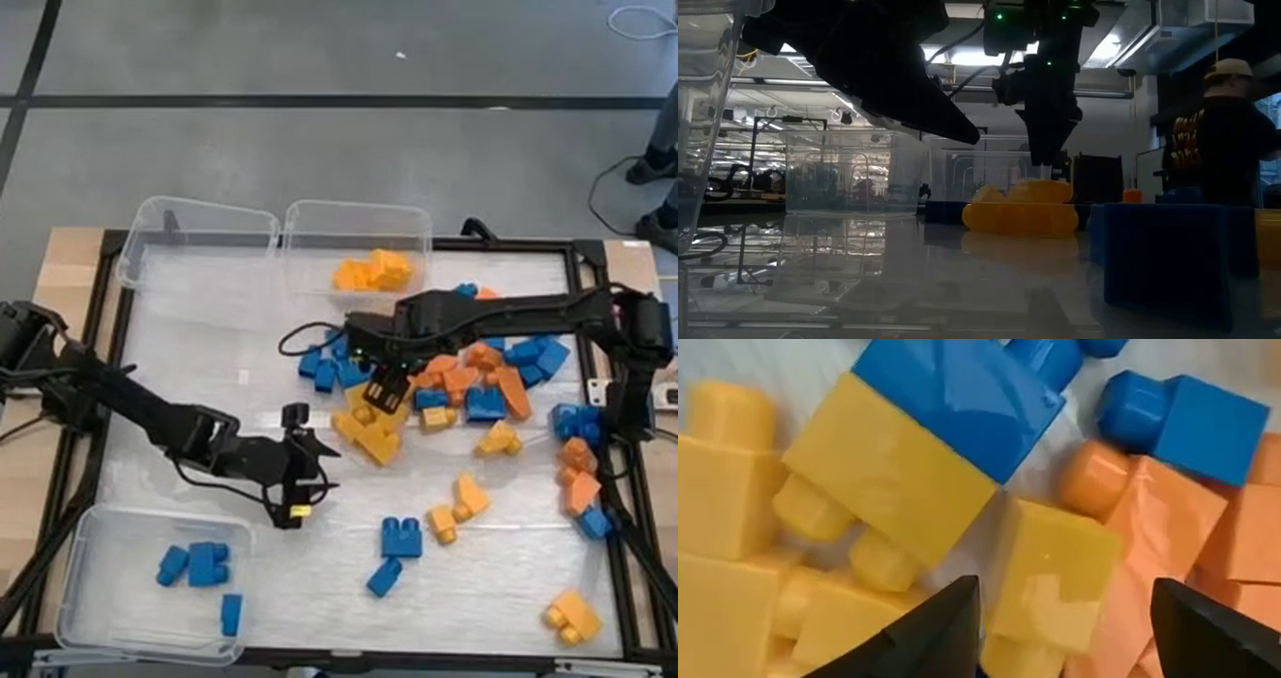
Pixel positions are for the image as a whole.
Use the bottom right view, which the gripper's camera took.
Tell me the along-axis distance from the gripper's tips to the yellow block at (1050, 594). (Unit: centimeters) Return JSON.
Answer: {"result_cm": 2.0}
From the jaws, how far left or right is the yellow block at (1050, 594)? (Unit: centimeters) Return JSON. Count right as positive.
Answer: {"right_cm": -0.3}
